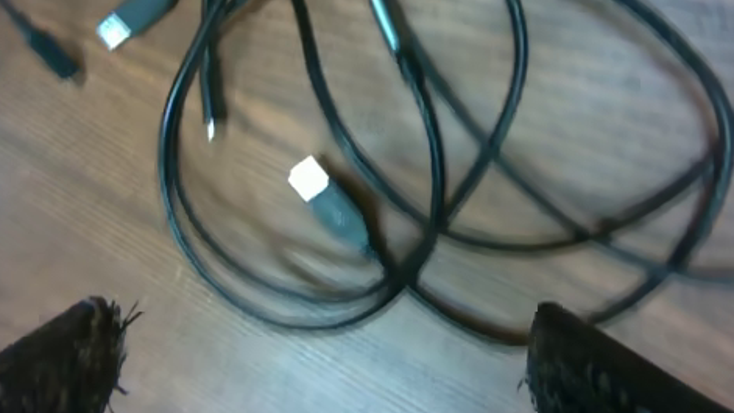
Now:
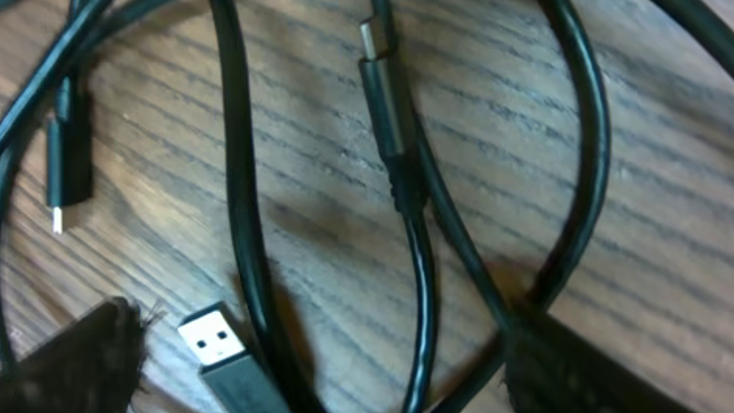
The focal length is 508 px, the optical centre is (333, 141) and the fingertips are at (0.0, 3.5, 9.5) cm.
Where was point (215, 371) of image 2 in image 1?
[315, 201]
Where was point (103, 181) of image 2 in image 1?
[232, 107]
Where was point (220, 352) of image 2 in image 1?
[319, 193]
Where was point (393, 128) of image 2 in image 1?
[394, 36]
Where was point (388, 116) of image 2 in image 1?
[390, 30]
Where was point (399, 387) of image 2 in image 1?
[428, 186]
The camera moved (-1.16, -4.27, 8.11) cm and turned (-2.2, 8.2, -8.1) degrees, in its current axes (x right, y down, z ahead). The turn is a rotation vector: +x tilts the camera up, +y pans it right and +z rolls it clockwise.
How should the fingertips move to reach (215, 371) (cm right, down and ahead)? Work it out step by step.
In image 1: (315, 201)
Lens distortion: small
Corrected for the turn = (315, 201) rotated by (2.2, -8.2, 8.1) degrees = (235, 174)
Shift in y = 174 − 371 = -197 px
Pixels from centre = 174 − 141 = 33 px
Depth = (focal length × move down − pixels from centre × move ahead) / shift = (508 × (-4.27) − 33 × 8.11) / (-197) = (-2169.16 − 267.63) / (-197) = -2436.79 / (-197) = 12.4 cm
Right of the camera = (x − centre x) × depth / focal length = (215 − 333) × 12.4 / 508 = -2.9 cm
Down from the camera = (y − centre y) × depth / focal length = (371 − 141) × 12.4 / 508 = 5.6 cm
Offset = (right, down, depth) − fingertips = (-2.9, 5.6, 12.4) − (0.0, 3.5, 9.5) = (-2.9, 2.1, 2.9) cm
Between the fingers? no
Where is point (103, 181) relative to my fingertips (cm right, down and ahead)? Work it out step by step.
In image 1: (232, 107)
Lens distortion: small
Corrected for the turn = (232, 107) rotated by (2.2, -8.2, 8.1) degrees = (161, 66)
Shift in y = 66 − 181 = -115 px
Pixels from centre = 66 − 141 = -75 px
Depth = (focal length × move down − pixels from centre × move ahead) / shift = (508 × (-4.27) − (-75) × 8.11) / (-115) = (-2169.16 − (-608.25)) / (-115) = -1560.91 / (-115) = 13.6 cm
Right of the camera = (x − centre x) × depth / focal length = (103 − 333) × 13.6 / 508 = -6.2 cm
Down from the camera = (y − centre y) × depth / focal length = (181 − 141) × 13.6 / 508 = 1.1 cm
Offset = (right, down, depth) − fingertips = (-6.2, 1.1, 13.6) − (0.0, 3.5, 9.5) = (-6.2, -2.4, 4.1) cm
Between the fingers? no
